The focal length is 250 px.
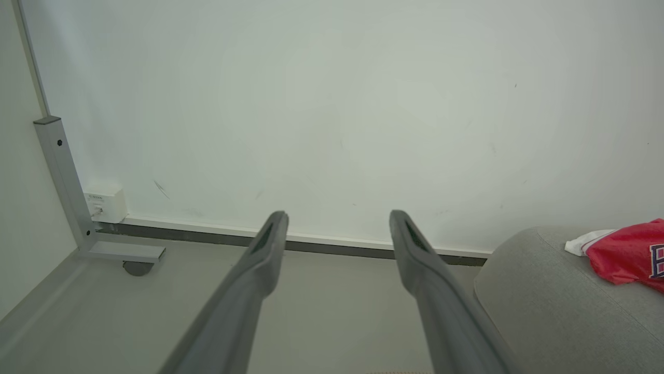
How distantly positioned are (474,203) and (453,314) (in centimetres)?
84.1

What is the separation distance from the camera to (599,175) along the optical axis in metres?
0.776

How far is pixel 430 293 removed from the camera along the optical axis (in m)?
0.072

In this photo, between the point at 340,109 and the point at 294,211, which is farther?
the point at 294,211

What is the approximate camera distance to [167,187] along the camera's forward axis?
0.687 metres

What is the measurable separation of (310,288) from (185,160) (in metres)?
0.486

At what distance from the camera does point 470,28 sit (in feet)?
1.806

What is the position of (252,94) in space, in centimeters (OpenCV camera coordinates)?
(-18.8, -24.4, 58.8)

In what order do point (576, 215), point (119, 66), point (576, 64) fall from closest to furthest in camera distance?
point (119, 66), point (576, 64), point (576, 215)

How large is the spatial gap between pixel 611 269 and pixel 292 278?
0.694 metres

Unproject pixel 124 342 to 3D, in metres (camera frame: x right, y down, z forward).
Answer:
(-0.431, 0.297, 0.498)

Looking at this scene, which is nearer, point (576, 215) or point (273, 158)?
point (273, 158)

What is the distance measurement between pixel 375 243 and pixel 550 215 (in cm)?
61.2

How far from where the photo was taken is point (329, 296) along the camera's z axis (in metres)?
0.706

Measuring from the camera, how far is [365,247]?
836 millimetres

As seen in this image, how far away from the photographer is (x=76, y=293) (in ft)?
1.830

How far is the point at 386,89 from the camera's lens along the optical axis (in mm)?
605

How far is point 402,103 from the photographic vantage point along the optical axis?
24.60 inches

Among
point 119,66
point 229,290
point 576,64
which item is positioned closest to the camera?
point 229,290

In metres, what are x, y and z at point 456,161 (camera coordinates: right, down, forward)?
(0.353, -0.107, 0.716)

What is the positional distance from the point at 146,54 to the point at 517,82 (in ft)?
2.883

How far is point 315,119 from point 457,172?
43.9 centimetres

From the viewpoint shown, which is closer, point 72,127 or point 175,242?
point 72,127
